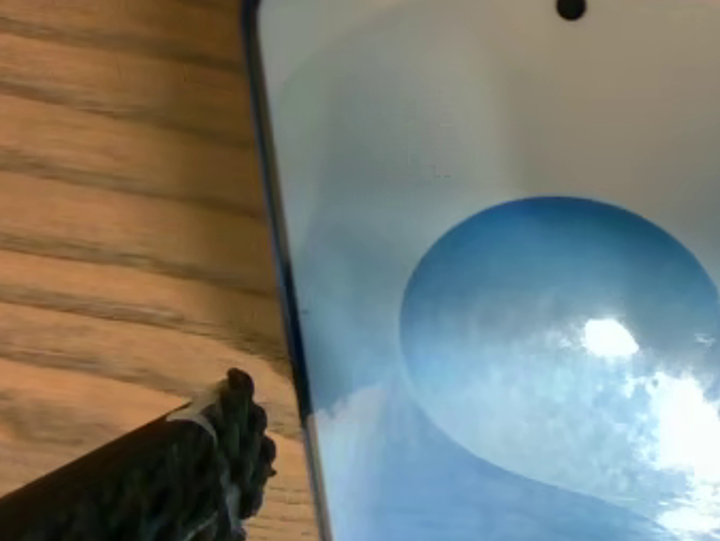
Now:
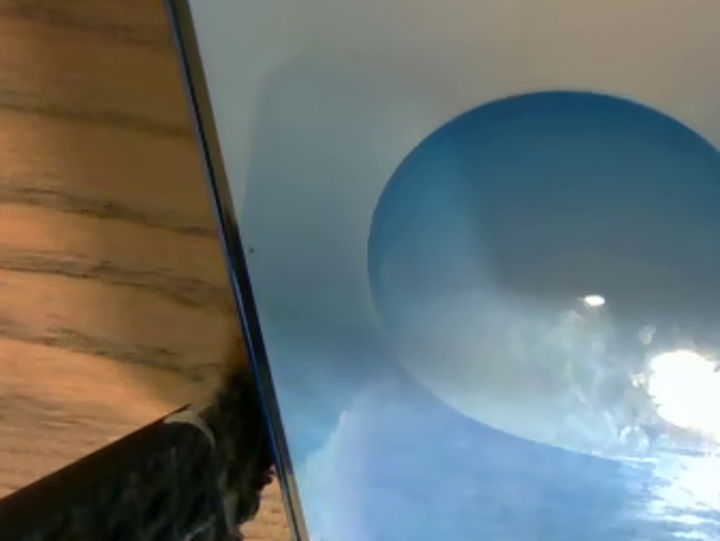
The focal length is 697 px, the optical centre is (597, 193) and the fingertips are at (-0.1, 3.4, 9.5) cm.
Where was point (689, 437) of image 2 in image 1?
[663, 480]
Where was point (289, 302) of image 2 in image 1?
[334, 357]
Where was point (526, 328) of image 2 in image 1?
[526, 382]
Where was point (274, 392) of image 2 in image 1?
[316, 433]
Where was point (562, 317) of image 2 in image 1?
[556, 374]
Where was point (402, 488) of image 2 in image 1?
[418, 517]
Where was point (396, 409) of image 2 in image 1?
[416, 448]
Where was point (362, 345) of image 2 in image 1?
[390, 393]
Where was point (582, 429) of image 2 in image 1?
[572, 470]
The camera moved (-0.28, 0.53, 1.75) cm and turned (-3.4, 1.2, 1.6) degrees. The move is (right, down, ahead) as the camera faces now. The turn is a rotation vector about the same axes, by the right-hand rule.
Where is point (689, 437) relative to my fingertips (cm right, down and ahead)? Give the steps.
Same point in image 1: (663, 480)
Lens distortion: small
Without the rotation = (663, 480) rotated by (3.4, -1.2, -1.6) degrees = (654, 431)
Disparity in x = 654 − 689 = -35 px
Pixels from centre = 654 − 597 = 57 px
Depth = (focal length × move right − pixels from centre × move ahead) ÷ disparity = (697 × (-0.28) − 57 × 1.75) ÷ (-35) = (-195.16 − 99.75) ÷ (-35) = -294.91 ÷ (-35) = 8.4 cm
Right of the camera = (x − centre x) × depth ÷ focal length = (689 − 597) × 8.4 ÷ 697 = 1.1 cm
Down from the camera = (y − centre y) × depth ÷ focal length = (437 − 193) × 8.4 ÷ 697 = 2.9 cm
From the fingertips = (right, down, depth) − fingertips = (1.1, 2.9, 8.4) − (-0.1, 3.4, 9.5) = (1.2, -0.5, -1.1) cm
Between the fingers? yes
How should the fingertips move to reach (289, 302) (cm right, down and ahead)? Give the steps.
Same point in image 1: (334, 357)
Lens distortion: small
Without the rotation = (334, 357) rotated by (3.4, -1.2, -1.6) degrees = (325, 322)
Disparity in x = 325 − 289 = 36 px
Pixels from centre = 325 − 597 = -272 px
Depth = (focal length × move right − pixels from centre × move ahead) ÷ disparity = (697 × (-0.28) − (-272) × 1.75) ÷ 36 = (-195.16 − (-476)) ÷ 36 = 280.84 ÷ 36 = 7.8 cm
Right of the camera = (x − centre x) × depth ÷ focal length = (289 − 597) × 7.8 ÷ 697 = -3.4 cm
Down from the camera = (y − centre y) × depth ÷ focal length = (302 − 193) × 7.8 ÷ 697 = 1.2 cm
From the fingertips = (right, down, depth) − fingertips = (-3.4, 1.2, 7.8) − (-0.1, 3.4, 9.5) = (-3.3, -2.2, -1.7) cm
Between the fingers? no
